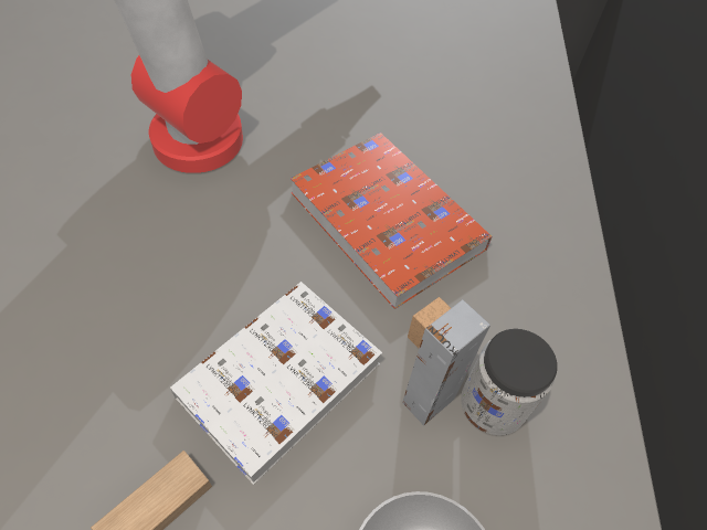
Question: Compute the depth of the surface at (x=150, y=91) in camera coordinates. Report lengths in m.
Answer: about 0.842 metres

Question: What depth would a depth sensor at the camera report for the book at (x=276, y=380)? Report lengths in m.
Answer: about 0.706 metres

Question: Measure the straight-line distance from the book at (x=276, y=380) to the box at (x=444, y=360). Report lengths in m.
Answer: about 0.219 metres

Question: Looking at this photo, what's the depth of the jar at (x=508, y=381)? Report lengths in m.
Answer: about 0.619 metres

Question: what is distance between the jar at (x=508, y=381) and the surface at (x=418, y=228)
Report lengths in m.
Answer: about 0.288 metres

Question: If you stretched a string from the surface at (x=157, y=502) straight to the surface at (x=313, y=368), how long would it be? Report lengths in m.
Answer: about 0.220 metres

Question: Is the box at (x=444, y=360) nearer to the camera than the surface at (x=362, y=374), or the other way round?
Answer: the box at (x=444, y=360)

